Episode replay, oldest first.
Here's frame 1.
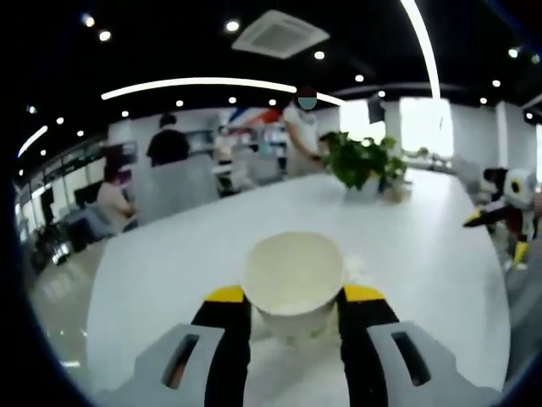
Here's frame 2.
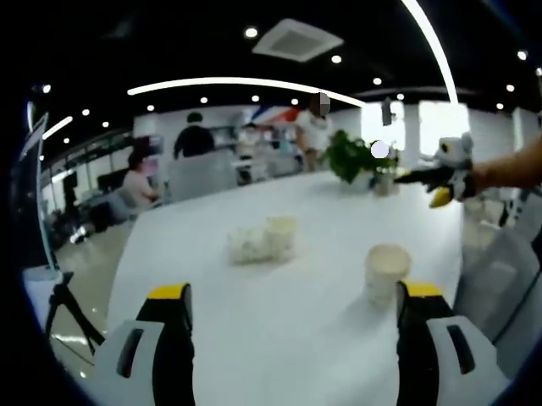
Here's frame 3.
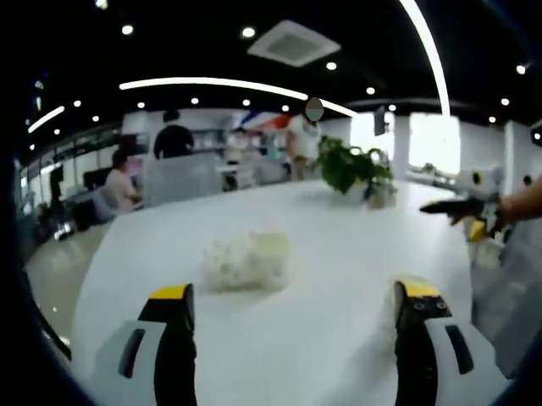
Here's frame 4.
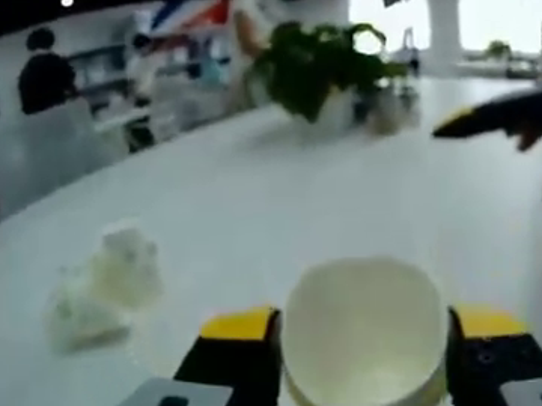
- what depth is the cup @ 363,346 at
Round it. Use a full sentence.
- Looking through the camera, the cup @ 363,346 is about 0.1 meters away.
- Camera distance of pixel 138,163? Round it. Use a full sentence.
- The distance between the camera and pixel 138,163 comes out to 0.9 meters.
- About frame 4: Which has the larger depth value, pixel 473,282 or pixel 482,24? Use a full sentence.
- Of pixel 473,282 and pixel 482,24, the camera is farther from pixel 482,24.
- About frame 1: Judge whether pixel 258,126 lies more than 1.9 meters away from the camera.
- Yes.
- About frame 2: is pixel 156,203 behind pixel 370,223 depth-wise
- Yes.
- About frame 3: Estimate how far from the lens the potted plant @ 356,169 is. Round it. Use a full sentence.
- The image puts the potted plant @ 356,169 at a depth of 0.7 meters.
